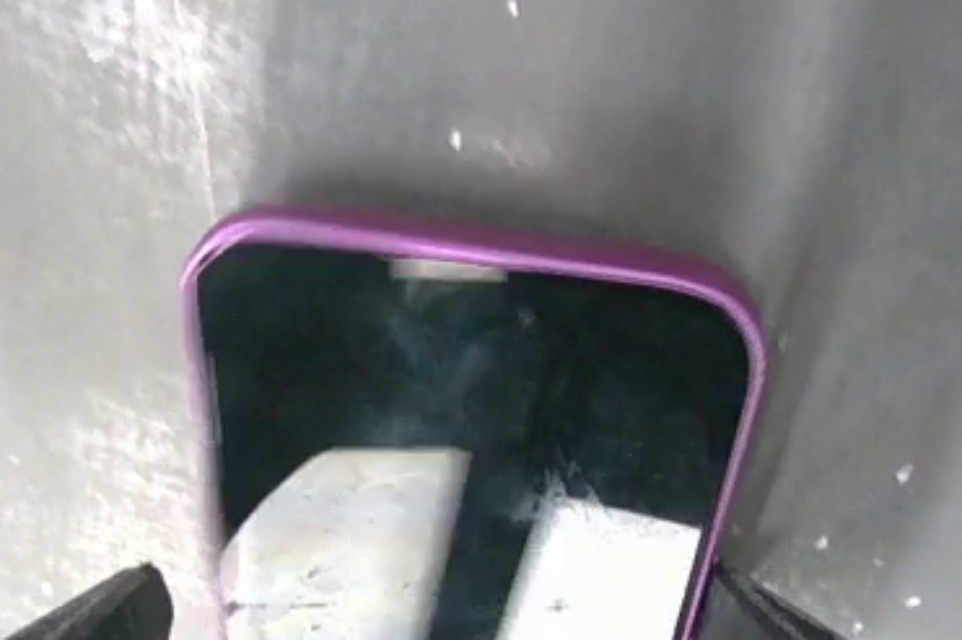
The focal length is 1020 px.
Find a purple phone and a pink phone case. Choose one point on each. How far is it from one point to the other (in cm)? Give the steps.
Purple phone: pixel (483, 434), depth ≈ 13.1 cm
Pink phone case: pixel (328, 231), depth ≈ 12.0 cm
Difference across the image ≈ 3.0 cm
Depth difference = 13.1 − 12.0 = 1.1 cm
Distance = √(difference across the image² + depth difference²) = √(3.0² + 1.1²) = 3.2 cm
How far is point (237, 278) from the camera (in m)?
0.127
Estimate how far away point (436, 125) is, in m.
0.120
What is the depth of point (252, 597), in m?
0.157
